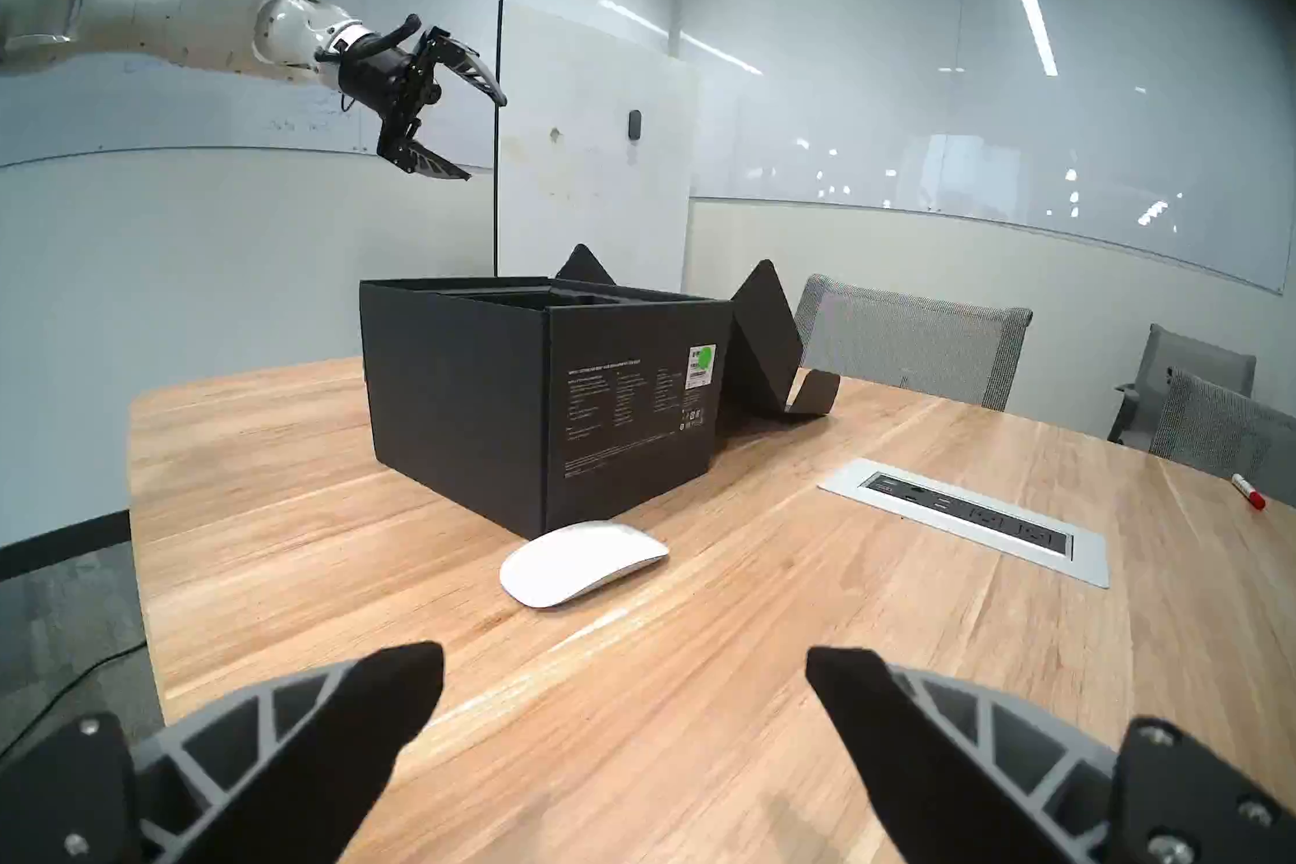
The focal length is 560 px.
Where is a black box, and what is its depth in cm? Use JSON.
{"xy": [551, 404], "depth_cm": 33.3}
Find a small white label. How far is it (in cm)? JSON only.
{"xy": [700, 360], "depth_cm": 44.5}
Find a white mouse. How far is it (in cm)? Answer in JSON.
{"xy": [556, 568], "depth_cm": 32.7}
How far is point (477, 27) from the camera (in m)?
1.976
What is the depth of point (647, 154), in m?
2.412
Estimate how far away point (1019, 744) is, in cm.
6.6
